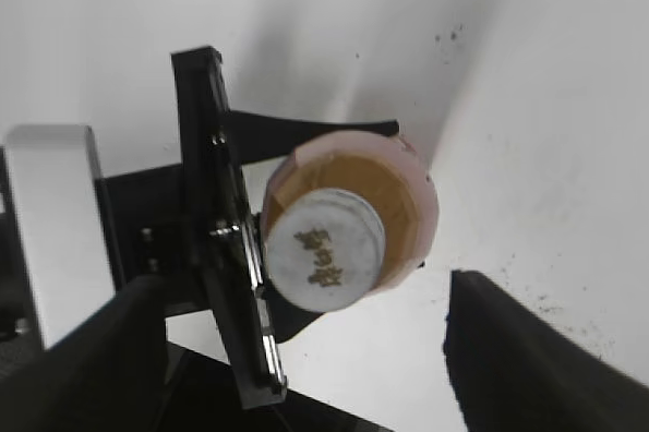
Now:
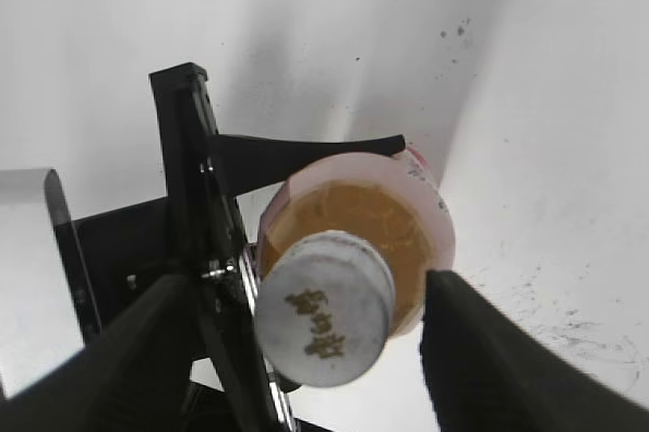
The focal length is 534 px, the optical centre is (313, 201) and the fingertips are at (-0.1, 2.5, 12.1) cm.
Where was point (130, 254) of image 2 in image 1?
[147, 210]
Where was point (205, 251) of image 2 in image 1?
[213, 213]
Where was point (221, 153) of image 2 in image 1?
[232, 126]
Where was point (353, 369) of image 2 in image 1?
[348, 297]
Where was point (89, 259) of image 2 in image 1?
[111, 211]
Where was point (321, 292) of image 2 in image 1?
[325, 231]
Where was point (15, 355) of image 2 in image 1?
[53, 281]
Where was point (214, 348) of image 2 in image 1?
[215, 300]
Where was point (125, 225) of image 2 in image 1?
[145, 184]
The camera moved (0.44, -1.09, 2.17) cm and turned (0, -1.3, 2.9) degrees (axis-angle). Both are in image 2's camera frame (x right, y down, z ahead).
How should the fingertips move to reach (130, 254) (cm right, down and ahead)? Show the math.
Same point in image 1: (147, 210)
Lens distortion: small
With the camera's turn undone = (147, 210) rotated by (0, 1.3, -2.9) degrees = (161, 218)
Parallax in y = 218 - 254 = -36 px
Pixels from centre = 218 - 201 = 17 px
Depth = (focal length × move down - pixels from centre × move ahead) / parallax = (534 × (-1.09) - 17 × 2.17) / (-36) = (-582.06 - 36.89) / (-36) = -618.95 / (-36) = 17.2 cm
Right of the camera = (x - centre x) × depth / focal length = (130 - 313) × 17.2 / 534 = -5.9 cm
Down from the camera = (y - centre y) × depth / focal length = (254 - 201) × 17.2 / 534 = 1.7 cm
Offset = (right, down, depth) - fingertips = (-5.9, 1.7, 17.2) - (-0.1, 2.5, 12.1) = (-5.8, -0.8, 5.1) cm
Between the fingers? no
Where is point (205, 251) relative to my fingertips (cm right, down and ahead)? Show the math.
Same point in image 1: (213, 213)
Lens distortion: small
With the camera's turn undone = (213, 213) rotated by (0, 1.3, -2.9) degrees = (226, 218)
Parallax in y = 218 - 251 = -33 px
Pixels from centre = 218 - 201 = 17 px
Depth = (focal length × move down - pixels from centre × move ahead) / parallax = (534 × (-1.09) - 17 × 2.17) / (-33) = (-582.06 - 36.89) / (-33) = -618.95 / (-33) = 18.8 cm
Right of the camera = (x - centre x) × depth / focal length = (205 - 313) × 18.8 / 534 = -3.8 cm
Down from the camera = (y - centre y) × depth / focal length = (251 - 201) × 18.8 / 534 = 1.8 cm
Offset = (right, down, depth) - fingertips = (-3.8, 1.8, 18.8) - (-0.1, 2.5, 12.1) = (-3.7, -0.7, 6.7) cm
Between the fingers? no
